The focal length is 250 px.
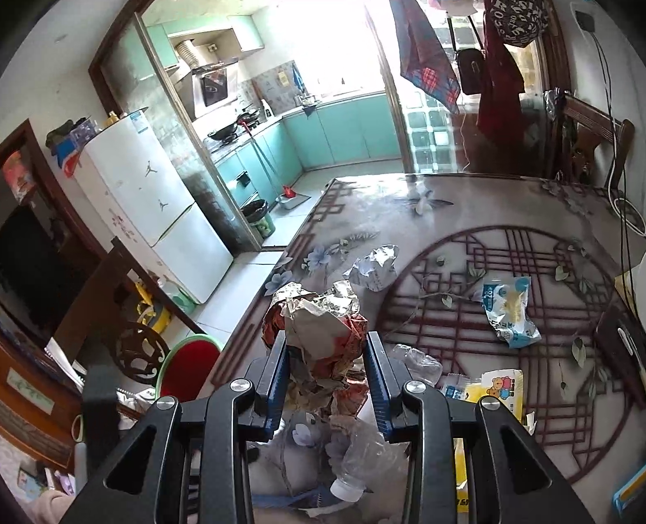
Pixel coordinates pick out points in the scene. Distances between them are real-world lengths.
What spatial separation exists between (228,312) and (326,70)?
273.9 cm

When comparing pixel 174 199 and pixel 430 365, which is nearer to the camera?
pixel 430 365

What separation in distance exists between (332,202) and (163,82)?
1.50 meters

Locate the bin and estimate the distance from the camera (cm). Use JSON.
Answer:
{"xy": [189, 365], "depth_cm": 56.1}

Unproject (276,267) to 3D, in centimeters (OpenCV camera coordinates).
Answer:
(-9.2, 1.0, 49.7)

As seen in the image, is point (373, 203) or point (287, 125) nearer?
point (373, 203)

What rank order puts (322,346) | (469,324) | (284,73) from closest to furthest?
1. (322,346)
2. (469,324)
3. (284,73)

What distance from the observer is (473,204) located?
0.45m

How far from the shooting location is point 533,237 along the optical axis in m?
0.33

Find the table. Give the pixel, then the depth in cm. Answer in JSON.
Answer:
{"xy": [448, 209], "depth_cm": 45.7}

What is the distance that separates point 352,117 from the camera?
225.3 centimetres

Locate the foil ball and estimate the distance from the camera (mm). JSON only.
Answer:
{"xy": [376, 266], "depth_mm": 351}

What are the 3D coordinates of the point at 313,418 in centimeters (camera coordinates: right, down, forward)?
(-1.2, 18.8, 26.4)

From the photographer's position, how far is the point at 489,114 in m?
0.66

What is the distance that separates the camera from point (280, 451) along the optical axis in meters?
0.24

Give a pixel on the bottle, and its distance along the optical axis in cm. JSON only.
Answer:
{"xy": [365, 460], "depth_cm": 20.0}

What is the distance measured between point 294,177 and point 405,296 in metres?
2.63

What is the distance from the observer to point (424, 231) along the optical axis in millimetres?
434

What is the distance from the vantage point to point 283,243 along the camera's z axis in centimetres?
195.4

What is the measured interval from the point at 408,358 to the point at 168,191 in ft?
5.72

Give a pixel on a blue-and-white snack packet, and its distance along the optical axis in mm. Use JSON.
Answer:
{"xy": [510, 312], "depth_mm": 255}

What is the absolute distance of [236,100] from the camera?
7.944ft
